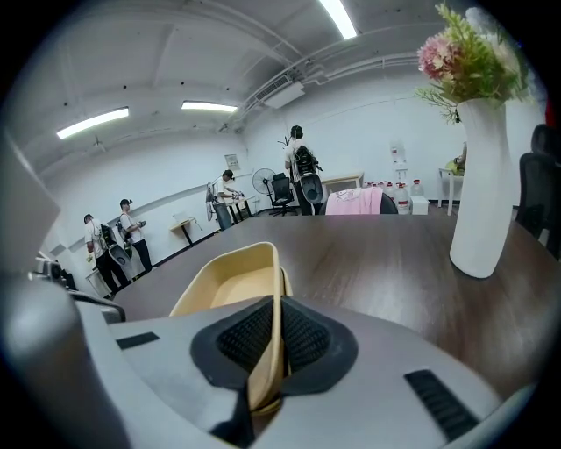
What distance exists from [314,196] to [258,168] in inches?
112.83

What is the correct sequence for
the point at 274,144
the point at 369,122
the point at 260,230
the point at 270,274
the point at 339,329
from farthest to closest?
the point at 274,144 > the point at 369,122 > the point at 260,230 > the point at 270,274 > the point at 339,329

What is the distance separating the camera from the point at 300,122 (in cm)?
262.9

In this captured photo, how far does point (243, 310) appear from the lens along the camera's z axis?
0.08 metres

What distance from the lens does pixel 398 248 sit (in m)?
0.20

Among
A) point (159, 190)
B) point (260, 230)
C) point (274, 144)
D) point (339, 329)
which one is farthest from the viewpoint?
point (274, 144)

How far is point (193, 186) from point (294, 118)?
118.84 inches

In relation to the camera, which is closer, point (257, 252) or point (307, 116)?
point (257, 252)

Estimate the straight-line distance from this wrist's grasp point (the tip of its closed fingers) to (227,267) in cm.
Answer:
8.7

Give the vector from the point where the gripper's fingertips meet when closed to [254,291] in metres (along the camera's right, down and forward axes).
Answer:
(-0.024, 0.019, 0.039)

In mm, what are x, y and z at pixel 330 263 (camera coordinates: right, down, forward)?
(91, 63, 233)

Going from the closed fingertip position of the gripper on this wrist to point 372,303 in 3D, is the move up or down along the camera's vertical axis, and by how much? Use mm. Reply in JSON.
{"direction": "down", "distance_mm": 40}

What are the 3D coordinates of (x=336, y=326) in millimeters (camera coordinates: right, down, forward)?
(35, 62, 70)

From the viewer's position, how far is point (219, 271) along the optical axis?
0.16 m

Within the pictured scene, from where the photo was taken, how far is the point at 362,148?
2150 mm

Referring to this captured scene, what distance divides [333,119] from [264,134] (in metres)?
1.97

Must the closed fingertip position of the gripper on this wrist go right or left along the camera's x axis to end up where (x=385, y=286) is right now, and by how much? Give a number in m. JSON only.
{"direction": "right", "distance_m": 0.153}

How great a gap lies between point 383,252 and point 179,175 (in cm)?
381.3

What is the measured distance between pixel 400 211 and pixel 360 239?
2318 millimetres

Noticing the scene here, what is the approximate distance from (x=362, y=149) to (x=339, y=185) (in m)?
0.91

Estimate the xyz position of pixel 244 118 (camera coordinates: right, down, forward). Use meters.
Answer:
(-1.102, -3.328, 3.211)

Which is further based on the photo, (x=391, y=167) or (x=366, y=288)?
(x=391, y=167)

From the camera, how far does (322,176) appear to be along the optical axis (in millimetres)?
2933

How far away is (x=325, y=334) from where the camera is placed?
0.07m

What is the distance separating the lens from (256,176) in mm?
3682

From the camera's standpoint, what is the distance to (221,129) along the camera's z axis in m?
3.02

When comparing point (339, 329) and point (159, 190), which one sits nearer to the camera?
point (339, 329)
